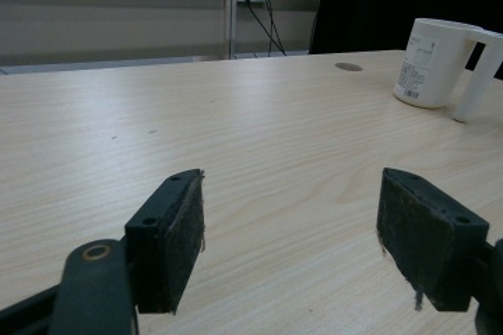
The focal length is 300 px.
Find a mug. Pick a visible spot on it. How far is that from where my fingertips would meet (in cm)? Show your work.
Where the fingertips would meet: pixel (294, 187), depth ≈ 11.4 cm
Mug: pixel (433, 63), depth ≈ 35.9 cm
Forward = object depth - fingertip depth = 35.9 - 11.4 = 24.5 cm
Right of the fingertips ≈ 18.7 cm
Down from the fingertips ≈ -13.2 cm
Distance = √(forward² + right² + down²) = √(24.5² + 18.7² + (-13.2)²) = 33.5 cm
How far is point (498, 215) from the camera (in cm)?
22.9
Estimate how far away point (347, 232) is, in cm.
19.8
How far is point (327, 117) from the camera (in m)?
0.34
